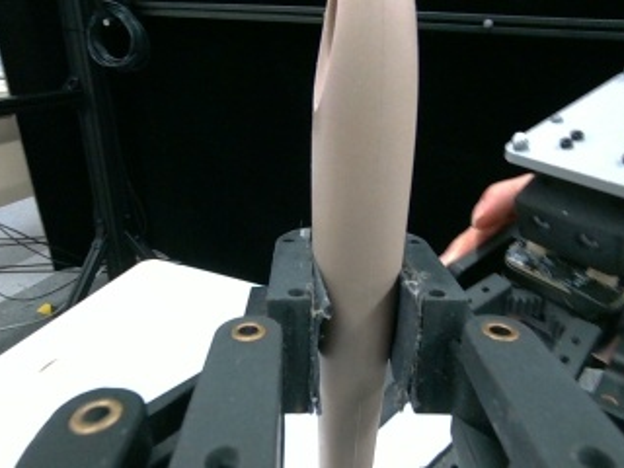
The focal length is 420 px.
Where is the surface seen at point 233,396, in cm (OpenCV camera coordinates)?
(-1.1, 2.2, 5.7)

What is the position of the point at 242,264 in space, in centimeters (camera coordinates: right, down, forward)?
(-23.8, 10.4, 146.1)

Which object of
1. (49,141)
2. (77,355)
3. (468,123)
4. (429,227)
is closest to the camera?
(77,355)

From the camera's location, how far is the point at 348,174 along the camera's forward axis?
8.1 centimetres

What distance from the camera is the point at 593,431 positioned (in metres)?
0.051

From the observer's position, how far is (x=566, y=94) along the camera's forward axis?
943 millimetres

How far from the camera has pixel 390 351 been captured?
103 millimetres

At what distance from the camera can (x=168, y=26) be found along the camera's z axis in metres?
1.201

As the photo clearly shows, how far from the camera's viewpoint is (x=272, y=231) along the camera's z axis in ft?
4.468

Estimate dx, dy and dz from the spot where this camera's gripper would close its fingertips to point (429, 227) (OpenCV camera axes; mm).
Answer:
(317, -27, 1061)

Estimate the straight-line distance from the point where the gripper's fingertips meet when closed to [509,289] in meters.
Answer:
0.111

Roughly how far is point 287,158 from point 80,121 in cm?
65.4

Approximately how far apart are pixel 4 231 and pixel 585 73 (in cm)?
199.3

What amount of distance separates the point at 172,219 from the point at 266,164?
444 millimetres

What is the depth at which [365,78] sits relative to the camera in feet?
0.243

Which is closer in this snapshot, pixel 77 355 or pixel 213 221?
pixel 77 355

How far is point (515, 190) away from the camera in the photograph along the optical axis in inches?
8.09

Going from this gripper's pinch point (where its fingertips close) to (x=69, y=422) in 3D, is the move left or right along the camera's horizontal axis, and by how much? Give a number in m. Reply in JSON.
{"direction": "left", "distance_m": 0.042}

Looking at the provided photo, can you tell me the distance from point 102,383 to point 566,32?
3.445ft

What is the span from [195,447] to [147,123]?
4.801ft

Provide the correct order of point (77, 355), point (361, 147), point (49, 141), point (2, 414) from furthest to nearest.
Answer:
point (49, 141) > point (77, 355) > point (2, 414) > point (361, 147)

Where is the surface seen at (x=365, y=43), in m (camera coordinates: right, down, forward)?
(0.009, -0.032, 0.072)

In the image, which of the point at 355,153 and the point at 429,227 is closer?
the point at 355,153

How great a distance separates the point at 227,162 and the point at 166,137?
0.738 ft

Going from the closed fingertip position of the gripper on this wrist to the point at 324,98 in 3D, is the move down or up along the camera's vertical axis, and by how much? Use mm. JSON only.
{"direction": "up", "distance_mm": 33}

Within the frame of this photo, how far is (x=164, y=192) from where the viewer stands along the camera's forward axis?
4.776 feet

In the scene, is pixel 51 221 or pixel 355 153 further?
pixel 51 221
